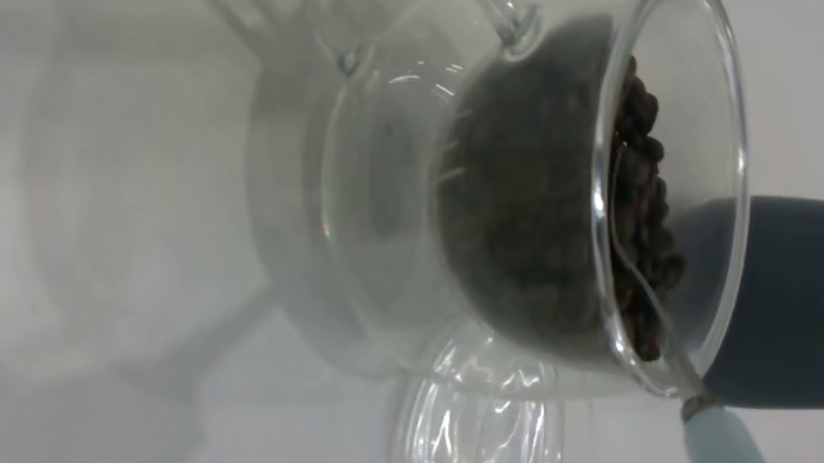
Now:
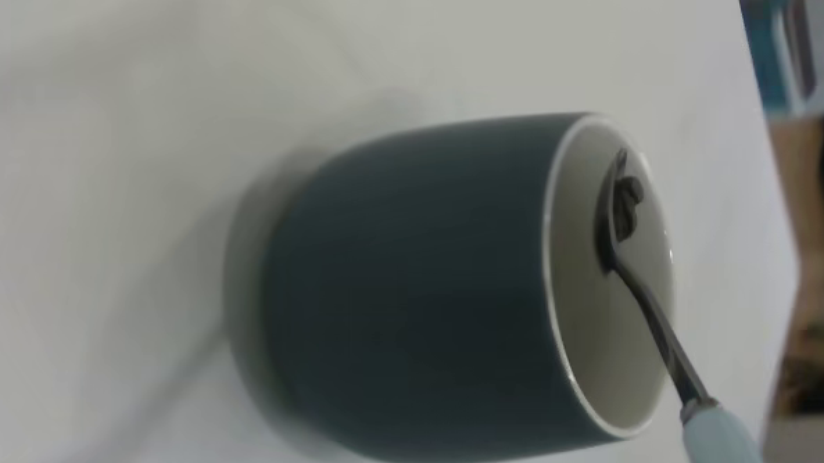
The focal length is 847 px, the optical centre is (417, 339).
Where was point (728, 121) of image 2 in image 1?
out of view
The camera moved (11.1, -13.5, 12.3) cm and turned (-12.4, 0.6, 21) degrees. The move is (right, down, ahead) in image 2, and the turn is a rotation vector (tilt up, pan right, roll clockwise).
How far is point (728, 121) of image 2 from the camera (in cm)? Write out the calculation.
Same point in image 1: out of view, so can't triangulate
Depth ≈ 64.8 cm
